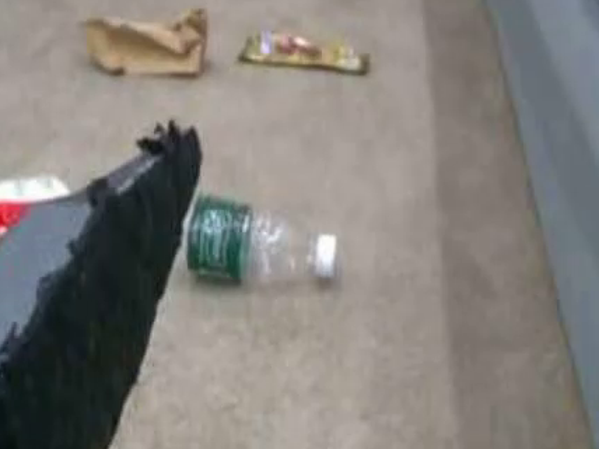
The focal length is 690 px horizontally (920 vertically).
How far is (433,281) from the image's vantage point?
735 mm

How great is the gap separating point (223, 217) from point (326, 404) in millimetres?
187

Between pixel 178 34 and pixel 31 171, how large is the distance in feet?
0.902

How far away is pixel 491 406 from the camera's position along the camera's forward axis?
612 mm

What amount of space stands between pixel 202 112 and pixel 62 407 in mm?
939

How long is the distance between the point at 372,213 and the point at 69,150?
402mm

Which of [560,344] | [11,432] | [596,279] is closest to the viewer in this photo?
[11,432]

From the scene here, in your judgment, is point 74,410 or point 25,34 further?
point 25,34

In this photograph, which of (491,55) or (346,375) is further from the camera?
(491,55)

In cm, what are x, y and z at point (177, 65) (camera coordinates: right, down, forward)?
(-18.1, -18.4, 107.8)

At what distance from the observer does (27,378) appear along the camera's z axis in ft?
0.245

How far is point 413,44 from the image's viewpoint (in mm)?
1179

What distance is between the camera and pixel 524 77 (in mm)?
823

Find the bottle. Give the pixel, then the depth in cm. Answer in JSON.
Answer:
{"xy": [256, 245], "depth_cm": 71.7}

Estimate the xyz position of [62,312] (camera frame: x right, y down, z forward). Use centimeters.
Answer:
(-2.5, 0.7, 8.0)

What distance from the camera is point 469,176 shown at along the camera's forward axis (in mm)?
874

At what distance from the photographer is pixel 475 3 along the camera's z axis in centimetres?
131.0

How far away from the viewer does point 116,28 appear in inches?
42.38
